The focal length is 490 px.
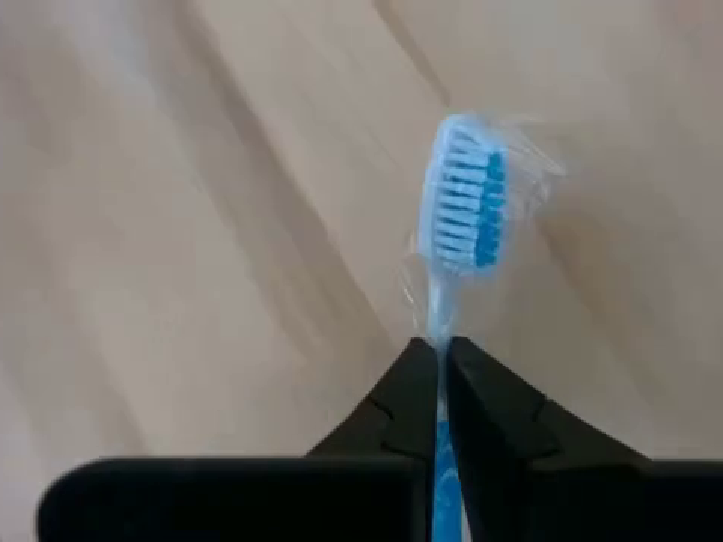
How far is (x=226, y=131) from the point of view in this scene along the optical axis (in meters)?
0.142

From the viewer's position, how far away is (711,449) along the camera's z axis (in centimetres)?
10.3

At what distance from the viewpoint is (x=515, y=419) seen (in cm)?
6.7

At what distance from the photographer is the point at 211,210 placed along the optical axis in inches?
5.77

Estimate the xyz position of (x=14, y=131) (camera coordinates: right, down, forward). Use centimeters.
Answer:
(-11.9, -4.8, 17.3)

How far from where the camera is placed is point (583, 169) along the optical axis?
0.355 ft

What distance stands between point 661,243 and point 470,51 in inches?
2.47

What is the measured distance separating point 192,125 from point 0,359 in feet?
0.390

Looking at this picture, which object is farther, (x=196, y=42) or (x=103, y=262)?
(x=103, y=262)

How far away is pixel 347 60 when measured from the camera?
0.127 metres

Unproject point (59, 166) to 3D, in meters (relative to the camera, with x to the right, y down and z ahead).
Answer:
(-0.100, -0.035, 0.167)

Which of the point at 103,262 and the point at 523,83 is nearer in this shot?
the point at 523,83

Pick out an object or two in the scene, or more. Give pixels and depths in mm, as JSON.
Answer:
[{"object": "single toothbrush", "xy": [464, 197], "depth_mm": 104}]

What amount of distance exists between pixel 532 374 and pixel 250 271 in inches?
3.24

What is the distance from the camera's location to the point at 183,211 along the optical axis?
5.92 inches

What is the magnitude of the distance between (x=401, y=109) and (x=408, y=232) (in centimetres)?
3.1

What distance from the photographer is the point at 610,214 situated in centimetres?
10.7

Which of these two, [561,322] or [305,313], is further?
[305,313]
